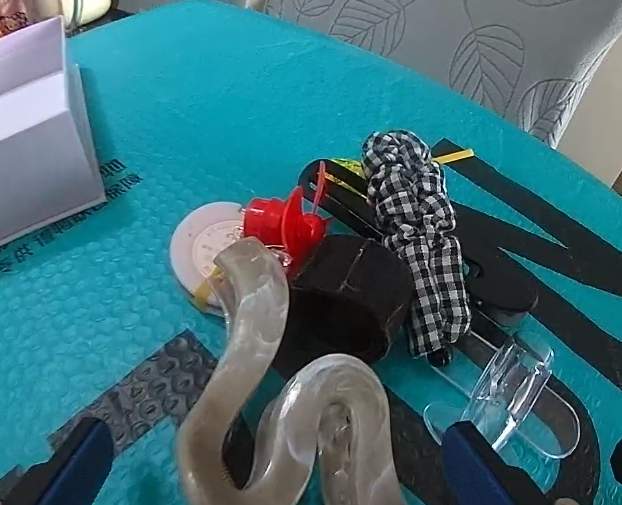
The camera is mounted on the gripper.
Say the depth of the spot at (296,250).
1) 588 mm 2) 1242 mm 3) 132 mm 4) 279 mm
3)
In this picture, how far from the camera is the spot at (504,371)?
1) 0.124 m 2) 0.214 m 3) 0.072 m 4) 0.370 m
1)
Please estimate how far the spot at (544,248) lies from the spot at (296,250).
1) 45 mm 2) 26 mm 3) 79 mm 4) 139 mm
4)
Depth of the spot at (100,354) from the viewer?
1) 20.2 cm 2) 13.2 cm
2)
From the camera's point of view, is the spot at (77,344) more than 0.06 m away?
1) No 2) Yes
2)
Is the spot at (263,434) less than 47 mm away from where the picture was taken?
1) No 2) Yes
1)
